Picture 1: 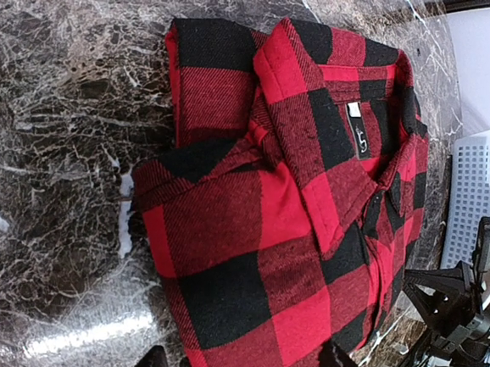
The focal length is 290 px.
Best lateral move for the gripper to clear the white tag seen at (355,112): left.
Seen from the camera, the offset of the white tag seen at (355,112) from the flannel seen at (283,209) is 5.3 cm right, 5.9 cm up and 4.0 cm forward.
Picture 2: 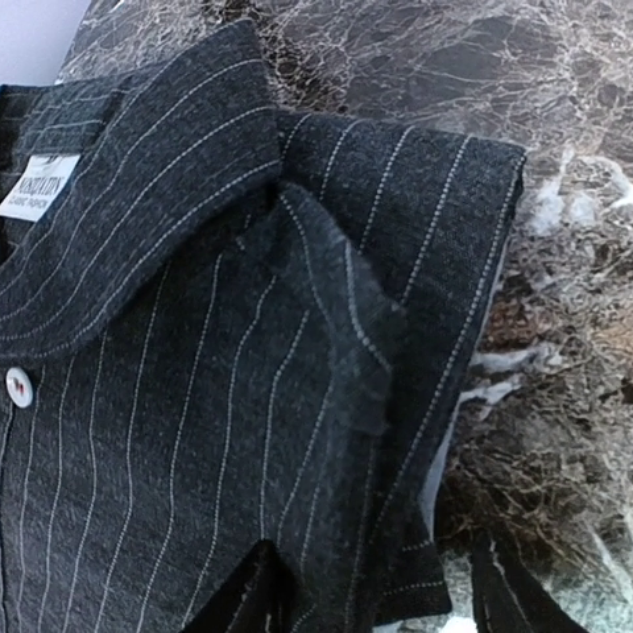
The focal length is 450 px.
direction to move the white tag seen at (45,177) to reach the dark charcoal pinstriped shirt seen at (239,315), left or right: right
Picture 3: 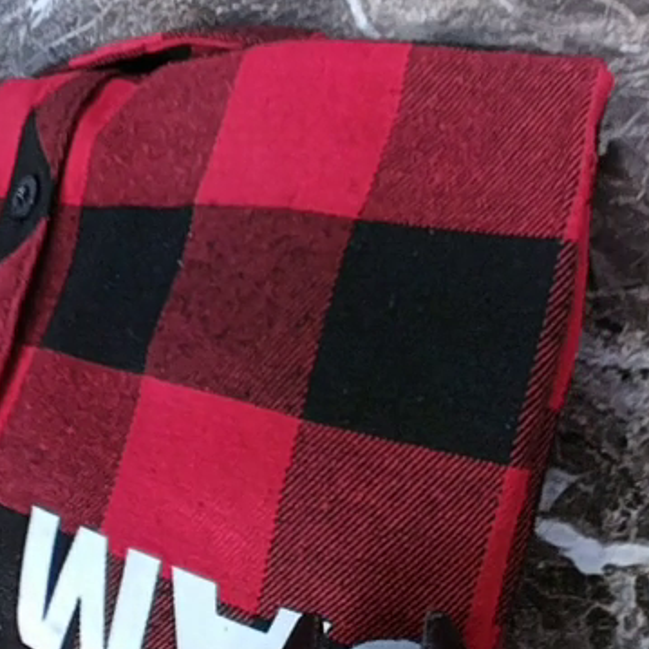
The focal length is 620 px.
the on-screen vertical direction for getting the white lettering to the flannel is up
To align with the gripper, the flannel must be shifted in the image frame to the right.
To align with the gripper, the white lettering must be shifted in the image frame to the right.
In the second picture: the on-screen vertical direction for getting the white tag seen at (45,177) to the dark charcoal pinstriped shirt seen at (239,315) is down
